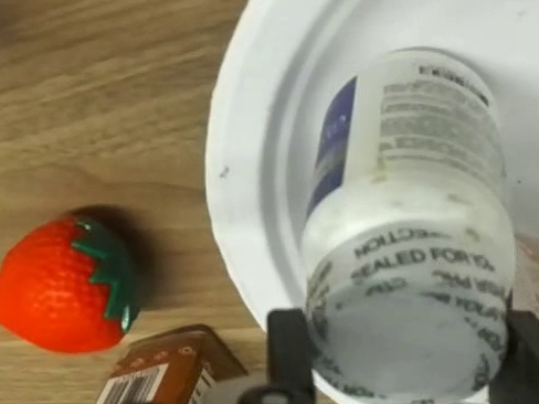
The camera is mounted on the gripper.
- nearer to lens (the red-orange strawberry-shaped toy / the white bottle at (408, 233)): The white bottle
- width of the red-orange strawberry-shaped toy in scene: 4 cm
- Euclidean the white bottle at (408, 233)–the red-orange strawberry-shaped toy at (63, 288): 13 cm
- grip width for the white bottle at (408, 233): 4 cm
